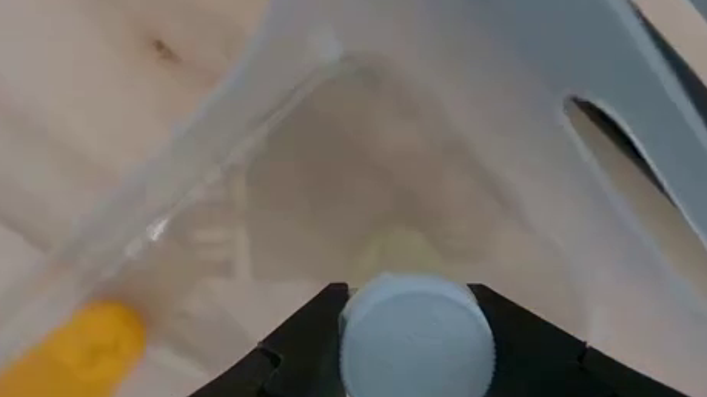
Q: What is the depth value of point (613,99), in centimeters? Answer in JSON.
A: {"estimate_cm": 14.5}
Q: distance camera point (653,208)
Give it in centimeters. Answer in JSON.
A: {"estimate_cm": 15.4}
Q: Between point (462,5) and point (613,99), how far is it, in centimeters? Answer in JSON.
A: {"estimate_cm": 5.3}
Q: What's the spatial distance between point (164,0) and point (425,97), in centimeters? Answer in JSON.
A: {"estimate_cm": 7.5}
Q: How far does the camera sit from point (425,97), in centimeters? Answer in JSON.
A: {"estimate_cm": 14.3}
